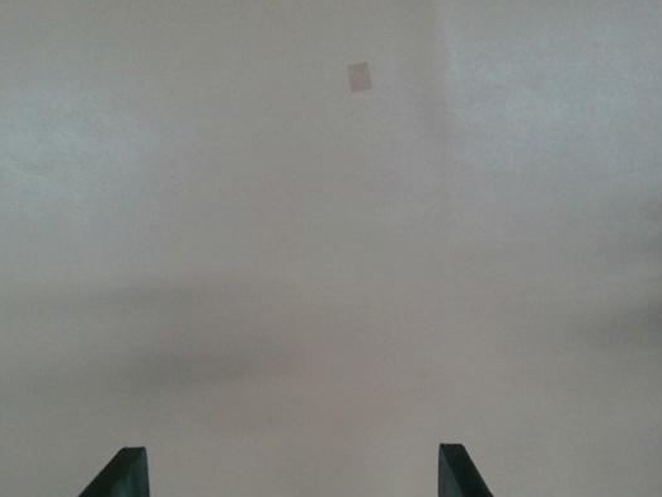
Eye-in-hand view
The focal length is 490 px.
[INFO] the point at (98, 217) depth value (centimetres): 58.6
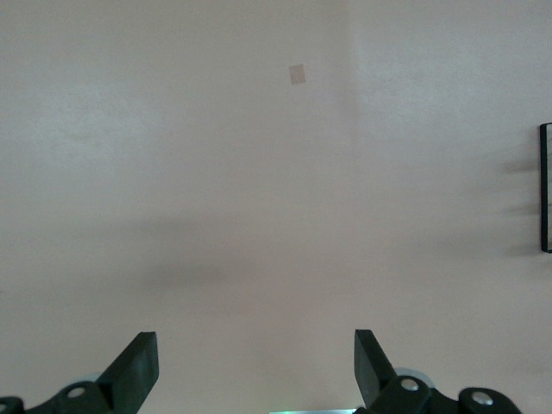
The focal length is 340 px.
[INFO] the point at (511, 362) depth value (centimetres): 64.3
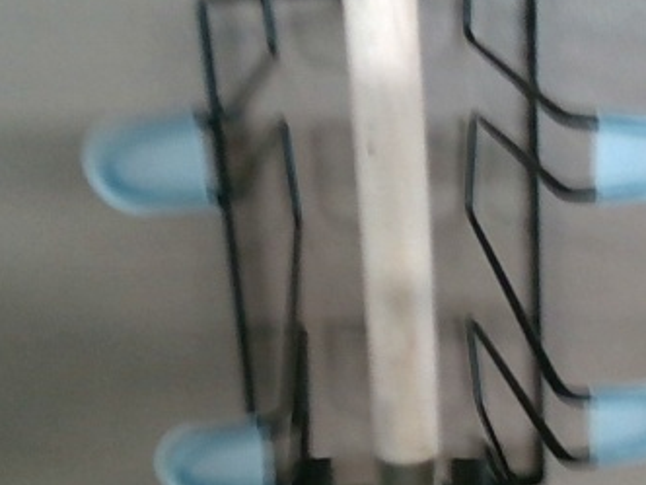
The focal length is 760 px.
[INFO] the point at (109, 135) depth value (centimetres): 31.9
